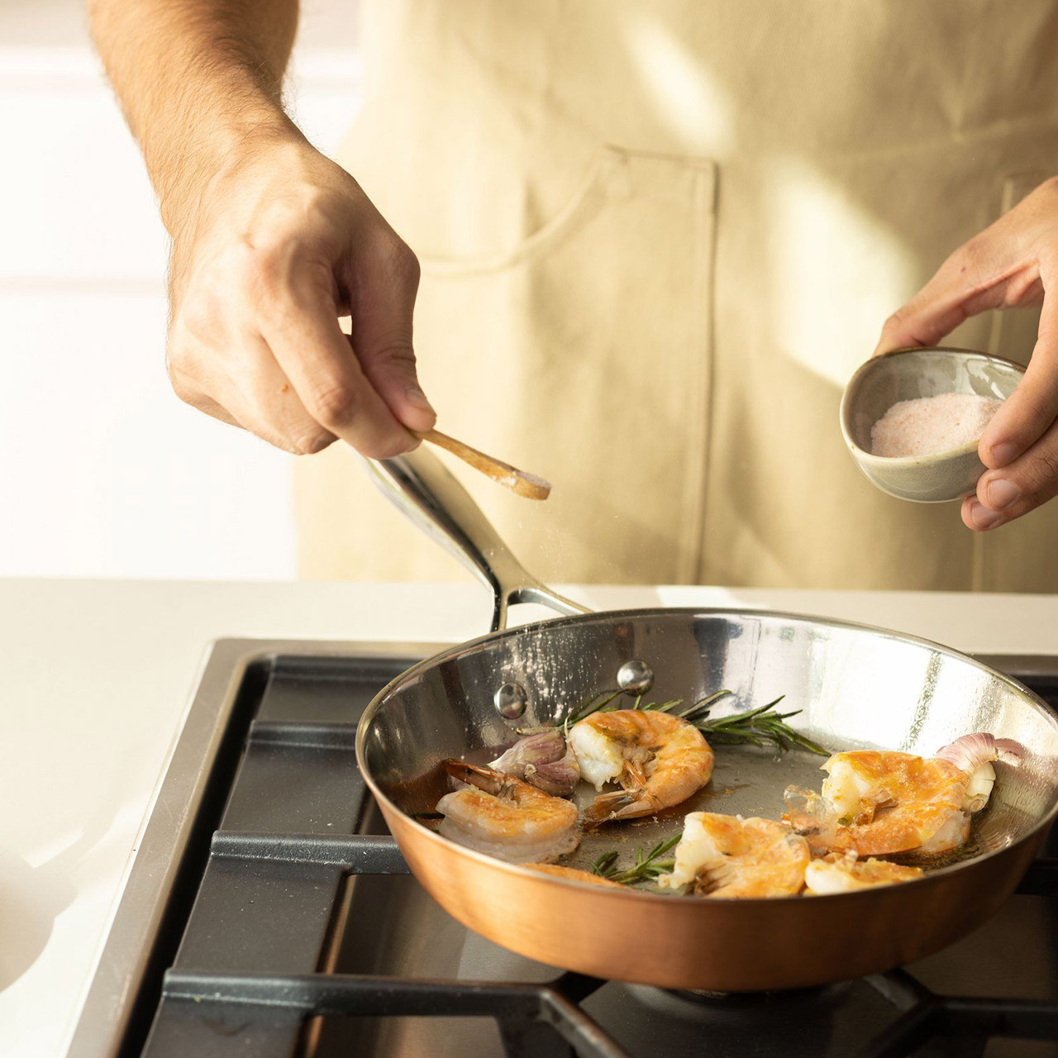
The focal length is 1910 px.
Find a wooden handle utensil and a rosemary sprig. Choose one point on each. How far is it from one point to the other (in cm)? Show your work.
Wooden handle utensil: pixel (490, 465), depth: about 62.4 cm
Rosemary sprig: pixel (717, 728), depth: about 65.9 cm
Difference across the image: about 11.8 cm
Depth difference = 65.9 - 62.4 = 3.5 cm
Straight-line distance = sqrt(difference across the image^2 + depth difference^2) = sqrt(11.8^2 + 3.5^2) = 12.3 cm
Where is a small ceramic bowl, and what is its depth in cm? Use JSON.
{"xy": [913, 385], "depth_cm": 76.9}
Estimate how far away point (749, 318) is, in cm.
98.4
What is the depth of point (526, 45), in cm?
93.9
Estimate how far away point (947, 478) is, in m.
0.693
